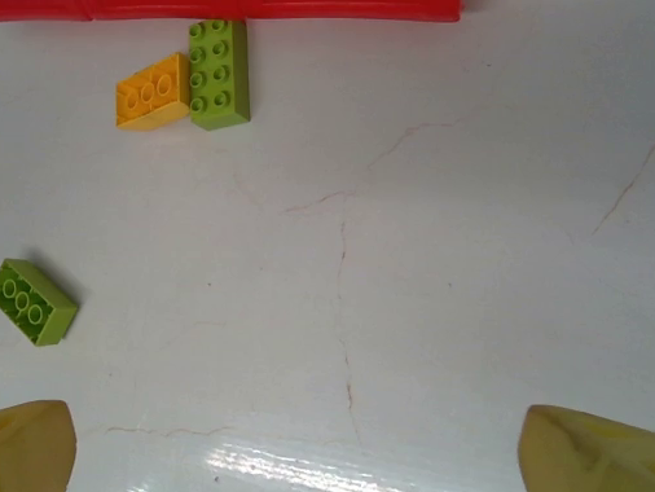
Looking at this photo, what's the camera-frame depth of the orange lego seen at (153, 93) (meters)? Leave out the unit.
0.310
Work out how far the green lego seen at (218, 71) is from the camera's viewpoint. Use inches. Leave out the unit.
11.8
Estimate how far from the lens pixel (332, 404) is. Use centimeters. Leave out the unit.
27.9
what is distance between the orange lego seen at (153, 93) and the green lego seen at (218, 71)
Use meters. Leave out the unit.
0.045
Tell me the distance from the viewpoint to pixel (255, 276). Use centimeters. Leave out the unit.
30.1
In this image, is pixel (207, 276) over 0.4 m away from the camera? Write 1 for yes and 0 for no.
0
